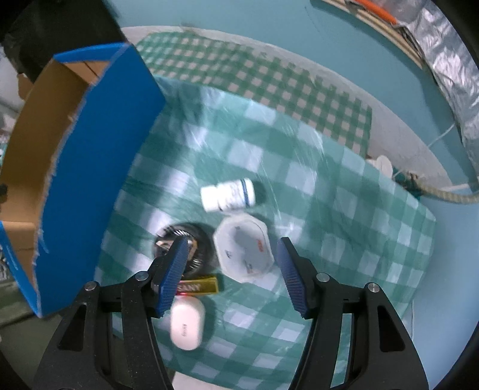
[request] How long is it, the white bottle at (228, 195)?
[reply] 5.1 centimetres
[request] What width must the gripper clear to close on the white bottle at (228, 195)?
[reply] 2.7 centimetres
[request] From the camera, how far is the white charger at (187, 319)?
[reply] 15.8 centimetres
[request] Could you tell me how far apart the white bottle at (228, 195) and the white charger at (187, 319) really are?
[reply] 13.8 centimetres
